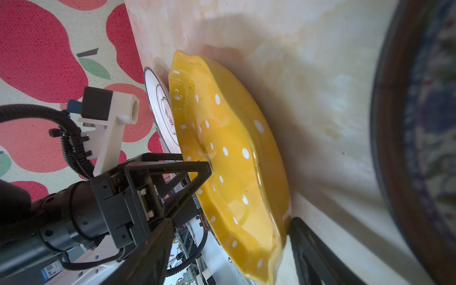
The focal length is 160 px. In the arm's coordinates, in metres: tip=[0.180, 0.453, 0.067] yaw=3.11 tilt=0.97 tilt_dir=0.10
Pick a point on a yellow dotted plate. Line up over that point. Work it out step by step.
Yellow dotted plate: at (239, 188)
Where the gripper would land: (283, 187)
Error right in the image ~ -0.031 m
Error up in the image ~ -0.022 m
Image right, in the arm's axes = (cos(yaw), sin(yaw)) = (cos(3.11), sin(3.11)) = (-1.000, 0.032)
Image up, in the arm's axes = (-sin(yaw), cos(yaw)) = (-0.032, -1.000)
Move = error right * image right + error up * image up = -0.031 * (-1.000, 0.032) + (-0.022) * (-0.032, -1.000) = (0.032, 0.021) m
New position = tip + move = (0.180, 0.453) + (0.032, 0.021) = (0.212, 0.474) m
Length of the move = sqrt(0.032**2 + 0.021**2) = 0.038 m
Already lined up (within 0.02 m)? 0.038 >= 0.02, so no
